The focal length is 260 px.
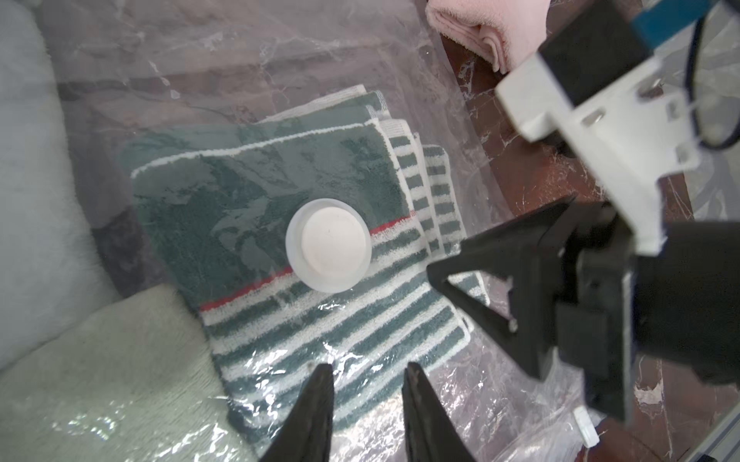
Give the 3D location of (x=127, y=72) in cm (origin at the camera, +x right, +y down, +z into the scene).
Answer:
(-15.3, -9.3, 16.4)

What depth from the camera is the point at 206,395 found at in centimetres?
13.1

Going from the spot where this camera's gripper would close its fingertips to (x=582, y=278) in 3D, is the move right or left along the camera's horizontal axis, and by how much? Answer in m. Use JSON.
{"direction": "right", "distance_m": 0.081}

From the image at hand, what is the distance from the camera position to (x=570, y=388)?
0.272 metres

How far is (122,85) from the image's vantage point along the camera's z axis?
16.2cm

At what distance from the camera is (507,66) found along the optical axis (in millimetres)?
267

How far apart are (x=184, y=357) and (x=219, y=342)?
0.053 ft

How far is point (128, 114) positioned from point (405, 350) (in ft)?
0.748

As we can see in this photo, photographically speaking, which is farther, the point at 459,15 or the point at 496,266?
the point at 459,15

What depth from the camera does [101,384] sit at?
0.377 ft

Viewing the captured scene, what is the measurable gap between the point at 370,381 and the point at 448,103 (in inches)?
9.47

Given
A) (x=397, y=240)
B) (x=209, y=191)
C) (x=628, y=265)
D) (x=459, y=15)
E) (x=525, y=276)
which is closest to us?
(x=628, y=265)

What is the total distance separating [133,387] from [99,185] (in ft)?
0.363

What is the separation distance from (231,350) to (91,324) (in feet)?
0.199

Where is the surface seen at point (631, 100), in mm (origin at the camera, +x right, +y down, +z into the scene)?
(103, -47, 101)

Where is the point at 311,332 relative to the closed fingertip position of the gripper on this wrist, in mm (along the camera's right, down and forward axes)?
(-33, 6, 55)

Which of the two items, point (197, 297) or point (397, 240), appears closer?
point (197, 297)

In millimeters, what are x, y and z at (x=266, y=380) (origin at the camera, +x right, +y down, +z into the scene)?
(-56, 78, 142)

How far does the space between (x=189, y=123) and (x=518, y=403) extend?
0.352 meters

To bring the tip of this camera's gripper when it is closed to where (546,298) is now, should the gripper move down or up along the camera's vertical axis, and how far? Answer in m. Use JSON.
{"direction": "up", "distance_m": 0.023}

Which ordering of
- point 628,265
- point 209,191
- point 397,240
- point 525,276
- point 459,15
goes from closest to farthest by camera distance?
point 628,265 → point 525,276 → point 209,191 → point 397,240 → point 459,15

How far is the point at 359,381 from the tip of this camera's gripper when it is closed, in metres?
0.077

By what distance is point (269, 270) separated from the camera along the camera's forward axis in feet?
0.476

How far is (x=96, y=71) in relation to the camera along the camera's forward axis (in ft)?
0.519

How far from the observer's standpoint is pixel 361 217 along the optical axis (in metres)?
0.166

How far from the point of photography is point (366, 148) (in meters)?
0.178
